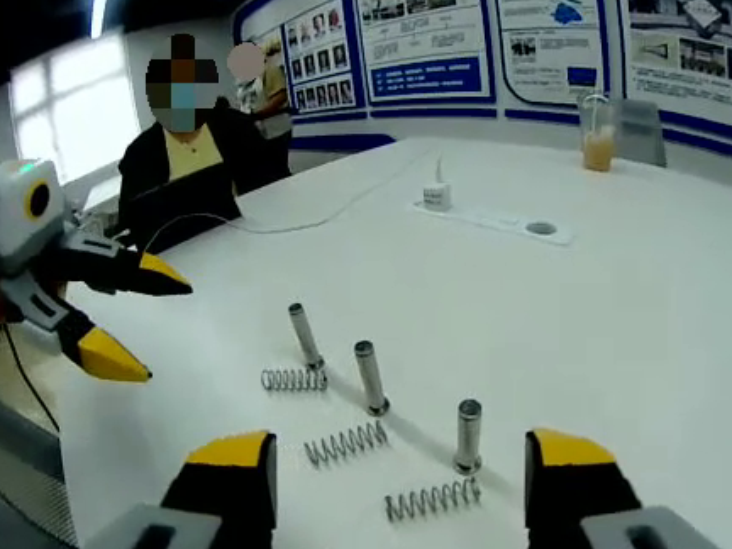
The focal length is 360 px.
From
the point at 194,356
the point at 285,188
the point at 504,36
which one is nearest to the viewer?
the point at 194,356

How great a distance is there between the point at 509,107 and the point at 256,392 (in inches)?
90.71

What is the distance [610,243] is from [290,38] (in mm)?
3839

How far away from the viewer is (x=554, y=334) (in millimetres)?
264

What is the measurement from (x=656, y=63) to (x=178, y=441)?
7.380 feet

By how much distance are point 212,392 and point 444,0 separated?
2.58 metres

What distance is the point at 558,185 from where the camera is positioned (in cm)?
58.7

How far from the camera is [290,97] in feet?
11.70

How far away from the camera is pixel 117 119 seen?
3.37 meters

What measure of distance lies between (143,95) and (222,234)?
4.48 meters

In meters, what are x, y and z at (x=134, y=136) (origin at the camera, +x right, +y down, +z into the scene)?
(-3.006, -1.715, 3.608)

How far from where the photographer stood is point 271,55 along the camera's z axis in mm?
3463

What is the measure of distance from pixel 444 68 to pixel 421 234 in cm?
222.2

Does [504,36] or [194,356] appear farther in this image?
[504,36]

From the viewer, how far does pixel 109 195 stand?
1798 mm

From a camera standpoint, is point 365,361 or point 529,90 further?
point 529,90

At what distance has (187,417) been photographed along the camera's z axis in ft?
0.81

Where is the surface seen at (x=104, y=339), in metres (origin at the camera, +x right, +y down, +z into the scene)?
(-0.160, 0.040, 0.171)

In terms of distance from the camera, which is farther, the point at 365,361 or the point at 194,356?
the point at 194,356

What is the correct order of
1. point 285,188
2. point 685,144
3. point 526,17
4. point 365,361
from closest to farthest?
point 365,361
point 285,188
point 685,144
point 526,17

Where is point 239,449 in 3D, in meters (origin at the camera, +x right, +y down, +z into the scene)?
(-0.038, 0.051, 0.091)

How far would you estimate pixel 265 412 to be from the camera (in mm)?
246

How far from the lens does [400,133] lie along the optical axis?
9.068 feet
